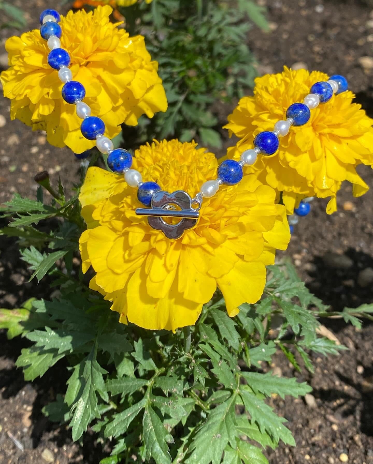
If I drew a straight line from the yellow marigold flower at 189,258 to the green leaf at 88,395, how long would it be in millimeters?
85 millimetres.
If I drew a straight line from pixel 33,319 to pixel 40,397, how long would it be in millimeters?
47 millimetres.
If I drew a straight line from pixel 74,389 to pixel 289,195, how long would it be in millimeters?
124 millimetres.
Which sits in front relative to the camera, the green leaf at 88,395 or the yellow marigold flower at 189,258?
The yellow marigold flower.
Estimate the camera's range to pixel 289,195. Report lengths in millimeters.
258 millimetres.
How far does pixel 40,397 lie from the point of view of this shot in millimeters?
326 millimetres.
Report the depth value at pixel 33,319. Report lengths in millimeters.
307 millimetres.
